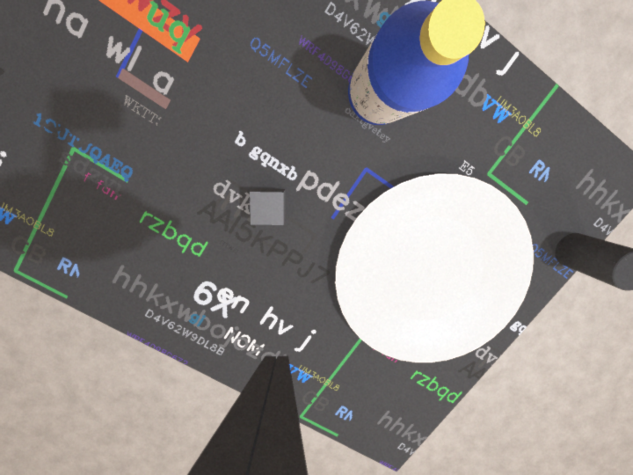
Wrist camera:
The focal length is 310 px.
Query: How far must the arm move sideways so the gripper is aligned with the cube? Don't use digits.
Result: Three centimetres to the left.
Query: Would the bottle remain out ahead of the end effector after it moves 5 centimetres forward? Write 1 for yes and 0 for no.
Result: 1
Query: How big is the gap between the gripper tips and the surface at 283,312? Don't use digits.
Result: Twenty-seven centimetres.
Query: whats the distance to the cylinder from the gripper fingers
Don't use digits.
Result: Thirty-seven centimetres.
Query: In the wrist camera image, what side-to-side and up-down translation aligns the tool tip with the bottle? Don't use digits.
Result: Eight centimetres to the right / fourteen centimetres up.
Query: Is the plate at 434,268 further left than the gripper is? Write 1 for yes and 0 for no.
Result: 0
